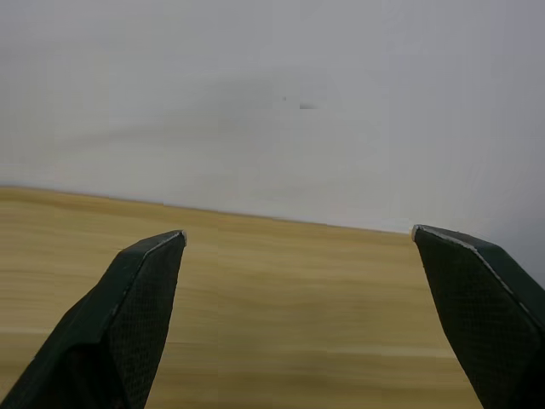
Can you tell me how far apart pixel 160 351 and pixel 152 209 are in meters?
0.206

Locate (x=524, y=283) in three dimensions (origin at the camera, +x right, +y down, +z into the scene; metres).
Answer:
(0.050, 0.015, 0.064)

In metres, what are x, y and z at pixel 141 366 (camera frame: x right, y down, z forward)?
(-0.027, 0.034, 0.070)

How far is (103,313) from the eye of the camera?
6.0cm

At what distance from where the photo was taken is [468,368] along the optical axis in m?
0.075

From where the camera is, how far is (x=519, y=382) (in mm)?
61

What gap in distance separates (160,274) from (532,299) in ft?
0.257

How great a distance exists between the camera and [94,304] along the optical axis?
0.203 ft

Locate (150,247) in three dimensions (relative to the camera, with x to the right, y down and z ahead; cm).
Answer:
(-2.9, 1.0, 7.9)

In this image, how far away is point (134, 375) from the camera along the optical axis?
0.067 m

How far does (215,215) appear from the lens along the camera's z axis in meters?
0.280

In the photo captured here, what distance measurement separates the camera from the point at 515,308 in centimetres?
6.1

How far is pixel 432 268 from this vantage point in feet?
0.299

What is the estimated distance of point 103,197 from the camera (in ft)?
0.903

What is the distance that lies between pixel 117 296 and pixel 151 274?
1.3cm
